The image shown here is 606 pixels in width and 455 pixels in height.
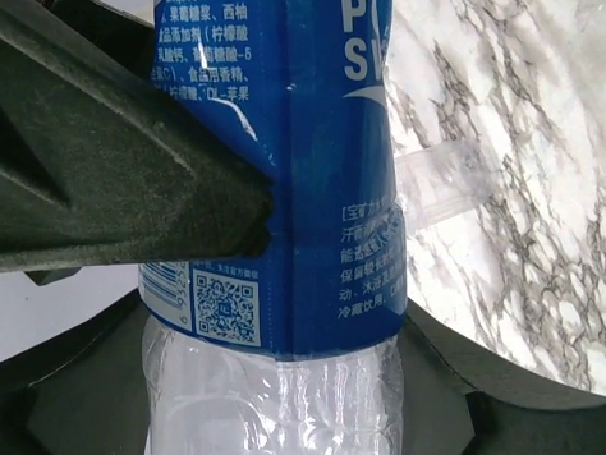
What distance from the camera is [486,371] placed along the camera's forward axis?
83mm

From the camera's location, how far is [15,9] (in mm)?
80

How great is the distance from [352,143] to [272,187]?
0.055 feet

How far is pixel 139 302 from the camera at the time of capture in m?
0.12

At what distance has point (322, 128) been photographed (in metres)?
0.09

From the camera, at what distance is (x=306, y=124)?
88mm

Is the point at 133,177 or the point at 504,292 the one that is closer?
the point at 133,177

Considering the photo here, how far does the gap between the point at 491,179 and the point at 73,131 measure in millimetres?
410

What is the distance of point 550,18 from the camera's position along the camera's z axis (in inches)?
12.74

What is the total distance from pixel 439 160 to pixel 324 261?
43.7 cm

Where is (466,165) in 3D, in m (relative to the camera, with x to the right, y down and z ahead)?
(0.151, -0.057, 0.466)

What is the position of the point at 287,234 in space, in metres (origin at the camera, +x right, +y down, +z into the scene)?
(-0.003, 0.001, 0.090)

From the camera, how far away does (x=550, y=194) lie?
14.89 inches

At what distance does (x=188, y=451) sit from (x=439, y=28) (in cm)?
40.2

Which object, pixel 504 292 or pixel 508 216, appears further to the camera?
pixel 504 292

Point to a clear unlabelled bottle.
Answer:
(442, 179)

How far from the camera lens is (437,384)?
7.6 centimetres

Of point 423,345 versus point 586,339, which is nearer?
point 423,345
